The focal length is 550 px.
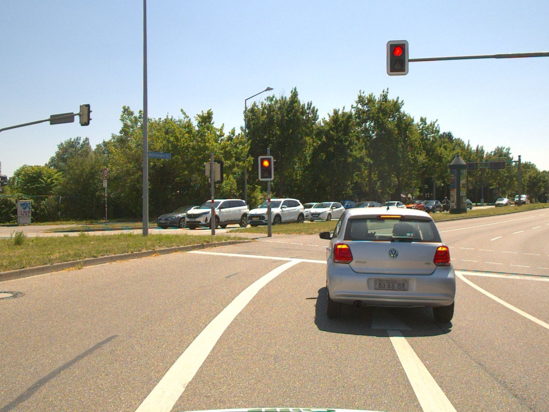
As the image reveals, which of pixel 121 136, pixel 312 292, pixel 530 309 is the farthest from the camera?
pixel 121 136

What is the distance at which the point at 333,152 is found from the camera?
190ft

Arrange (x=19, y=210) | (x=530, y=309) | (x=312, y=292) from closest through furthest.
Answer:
(x=530, y=309) < (x=312, y=292) < (x=19, y=210)

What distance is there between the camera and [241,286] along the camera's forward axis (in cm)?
1011

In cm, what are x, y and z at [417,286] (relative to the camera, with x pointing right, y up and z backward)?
(176, -95, -689)

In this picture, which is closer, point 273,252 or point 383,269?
point 383,269

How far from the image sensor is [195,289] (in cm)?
970

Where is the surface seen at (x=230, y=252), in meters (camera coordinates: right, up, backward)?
(-1.35, -1.34, -16.77)

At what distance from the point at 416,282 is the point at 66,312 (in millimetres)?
4618

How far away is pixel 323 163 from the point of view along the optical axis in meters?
56.0

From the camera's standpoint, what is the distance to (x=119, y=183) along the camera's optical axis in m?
47.1

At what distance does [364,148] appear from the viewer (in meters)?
62.3

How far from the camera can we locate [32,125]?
28.2m

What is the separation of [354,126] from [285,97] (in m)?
13.0

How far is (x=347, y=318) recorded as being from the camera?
741 cm

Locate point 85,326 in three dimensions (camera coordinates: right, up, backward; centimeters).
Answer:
(-234, -143, -682)

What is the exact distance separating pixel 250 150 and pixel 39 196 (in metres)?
17.9

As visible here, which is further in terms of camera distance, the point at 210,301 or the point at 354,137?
the point at 354,137

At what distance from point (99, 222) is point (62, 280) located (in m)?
29.8

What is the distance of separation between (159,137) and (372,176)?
123 feet

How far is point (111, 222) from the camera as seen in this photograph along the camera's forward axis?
39976 mm

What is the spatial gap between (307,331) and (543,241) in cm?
1925

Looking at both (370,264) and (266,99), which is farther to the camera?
(266,99)
